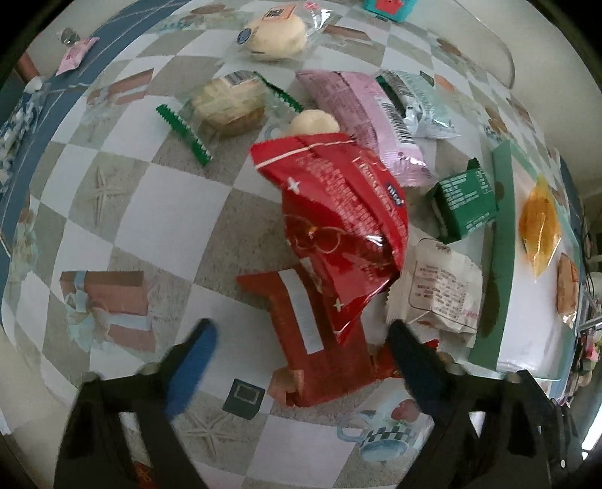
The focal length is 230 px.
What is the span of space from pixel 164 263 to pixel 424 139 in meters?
0.220

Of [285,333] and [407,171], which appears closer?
[285,333]

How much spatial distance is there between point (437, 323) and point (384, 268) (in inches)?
2.86

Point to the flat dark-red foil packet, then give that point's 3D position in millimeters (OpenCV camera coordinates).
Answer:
(312, 339), at (6, 38, 104)

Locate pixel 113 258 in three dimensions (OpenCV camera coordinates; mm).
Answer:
(-124, 0, 116)

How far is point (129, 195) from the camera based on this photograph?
12.2 cm

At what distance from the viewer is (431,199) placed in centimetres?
14.1

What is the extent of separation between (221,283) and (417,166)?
139 millimetres

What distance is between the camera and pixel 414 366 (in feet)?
0.266

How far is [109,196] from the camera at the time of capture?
120 mm

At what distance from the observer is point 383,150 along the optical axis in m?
0.113

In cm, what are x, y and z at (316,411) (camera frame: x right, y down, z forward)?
(1.0, 9.6, 12.3)

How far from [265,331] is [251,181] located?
8.9 centimetres

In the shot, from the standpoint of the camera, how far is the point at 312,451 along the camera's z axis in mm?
117

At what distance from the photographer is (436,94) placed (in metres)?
0.138

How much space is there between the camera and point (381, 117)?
0.369 feet

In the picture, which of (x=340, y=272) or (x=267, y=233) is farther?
(x=267, y=233)
